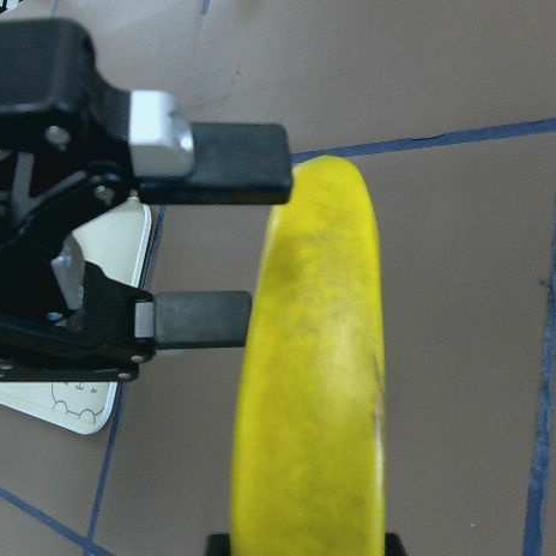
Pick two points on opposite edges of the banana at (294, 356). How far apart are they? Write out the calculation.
Actual size ≈ 3.2 cm
Edges: (246, 356), (382, 356)
Size in pixels = 382 − 246 = 136 px
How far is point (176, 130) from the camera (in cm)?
13.1
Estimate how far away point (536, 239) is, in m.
0.362
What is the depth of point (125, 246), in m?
0.641
